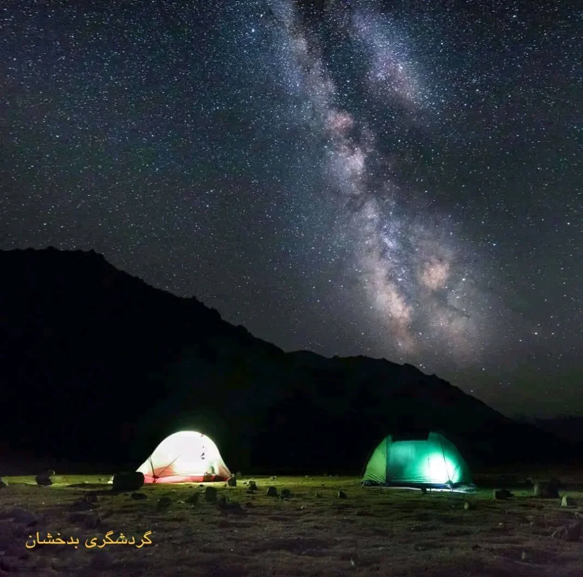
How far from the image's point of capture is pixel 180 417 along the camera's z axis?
7169cm

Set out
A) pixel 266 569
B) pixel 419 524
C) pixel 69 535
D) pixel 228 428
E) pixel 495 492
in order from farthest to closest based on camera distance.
pixel 228 428 → pixel 495 492 → pixel 419 524 → pixel 69 535 → pixel 266 569

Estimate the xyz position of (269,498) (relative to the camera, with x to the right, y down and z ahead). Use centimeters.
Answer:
(-61, 588, 1622)

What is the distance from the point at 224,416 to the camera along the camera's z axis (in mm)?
76625

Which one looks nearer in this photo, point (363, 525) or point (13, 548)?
point (13, 548)

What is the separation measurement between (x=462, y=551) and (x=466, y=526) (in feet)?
8.81

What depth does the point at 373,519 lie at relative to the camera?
11.8 m

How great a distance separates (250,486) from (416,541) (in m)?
11.0

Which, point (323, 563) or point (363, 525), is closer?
point (323, 563)

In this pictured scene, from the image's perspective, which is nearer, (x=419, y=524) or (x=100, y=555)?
(x=100, y=555)

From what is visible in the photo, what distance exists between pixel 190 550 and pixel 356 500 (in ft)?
26.9

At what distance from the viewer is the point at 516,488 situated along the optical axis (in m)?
20.8

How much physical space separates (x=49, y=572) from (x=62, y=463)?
39.6 metres

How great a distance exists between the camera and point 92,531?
993 centimetres

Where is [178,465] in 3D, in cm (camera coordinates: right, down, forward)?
(-443, 696, 2269)

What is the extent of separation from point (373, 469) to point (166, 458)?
807 centimetres

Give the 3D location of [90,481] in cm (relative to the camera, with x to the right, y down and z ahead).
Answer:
(-812, 781, 2339)

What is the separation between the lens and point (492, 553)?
825cm

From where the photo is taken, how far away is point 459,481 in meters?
19.6

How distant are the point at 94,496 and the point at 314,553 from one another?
9.71 m

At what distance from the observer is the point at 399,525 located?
10961 millimetres

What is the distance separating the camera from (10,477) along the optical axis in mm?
26250

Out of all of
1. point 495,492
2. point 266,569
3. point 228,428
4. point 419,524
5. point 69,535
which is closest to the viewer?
point 266,569
